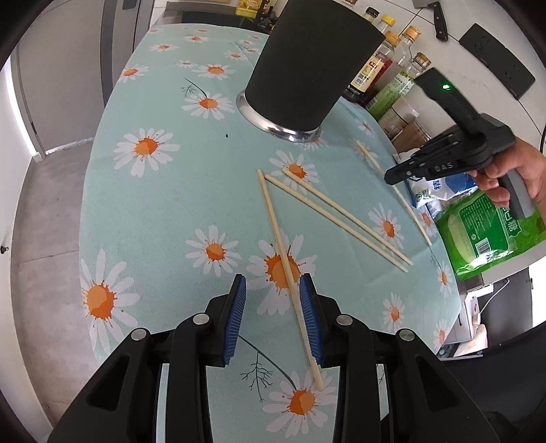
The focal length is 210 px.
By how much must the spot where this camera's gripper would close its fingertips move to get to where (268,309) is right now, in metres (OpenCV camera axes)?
(-0.004, 0.022, 0.008)

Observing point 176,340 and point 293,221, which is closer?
point 176,340

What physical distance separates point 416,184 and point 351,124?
15.0cm

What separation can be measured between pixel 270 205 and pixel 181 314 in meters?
0.109

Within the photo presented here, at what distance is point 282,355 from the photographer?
0.127 meters

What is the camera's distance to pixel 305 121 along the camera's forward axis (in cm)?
21.5

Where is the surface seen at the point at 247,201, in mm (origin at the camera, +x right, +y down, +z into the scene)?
(-22, -21, 169)

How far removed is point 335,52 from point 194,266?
0.694ft

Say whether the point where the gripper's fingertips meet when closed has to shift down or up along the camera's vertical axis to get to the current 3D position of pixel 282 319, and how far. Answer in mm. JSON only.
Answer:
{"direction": "down", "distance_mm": 30}

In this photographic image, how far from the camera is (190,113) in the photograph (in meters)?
0.189

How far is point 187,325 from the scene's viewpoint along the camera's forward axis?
71 mm

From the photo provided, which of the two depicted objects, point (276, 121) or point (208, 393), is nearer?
point (208, 393)

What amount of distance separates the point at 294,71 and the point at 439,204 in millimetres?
324

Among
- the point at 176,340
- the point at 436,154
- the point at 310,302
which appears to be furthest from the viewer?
the point at 436,154

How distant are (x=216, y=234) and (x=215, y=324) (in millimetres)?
81

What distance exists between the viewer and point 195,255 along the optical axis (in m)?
0.135

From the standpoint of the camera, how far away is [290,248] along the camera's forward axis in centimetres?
16.6

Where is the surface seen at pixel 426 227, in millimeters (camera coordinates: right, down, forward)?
(249, -1, 279)

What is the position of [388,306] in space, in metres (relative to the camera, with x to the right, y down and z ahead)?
(0.115, 0.080, 0.180)

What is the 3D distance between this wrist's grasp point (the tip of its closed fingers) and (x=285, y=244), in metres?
0.043

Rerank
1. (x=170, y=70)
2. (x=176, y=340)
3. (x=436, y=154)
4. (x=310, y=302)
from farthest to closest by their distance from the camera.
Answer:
(x=170, y=70)
(x=436, y=154)
(x=310, y=302)
(x=176, y=340)

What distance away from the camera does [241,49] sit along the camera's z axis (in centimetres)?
32.6

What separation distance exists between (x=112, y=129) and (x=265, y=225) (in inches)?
7.14

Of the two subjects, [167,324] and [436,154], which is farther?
[436,154]

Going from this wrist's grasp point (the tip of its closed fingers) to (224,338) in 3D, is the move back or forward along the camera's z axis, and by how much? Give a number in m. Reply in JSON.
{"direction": "back", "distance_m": 0.061}

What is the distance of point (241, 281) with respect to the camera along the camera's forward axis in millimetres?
109

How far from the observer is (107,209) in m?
0.120
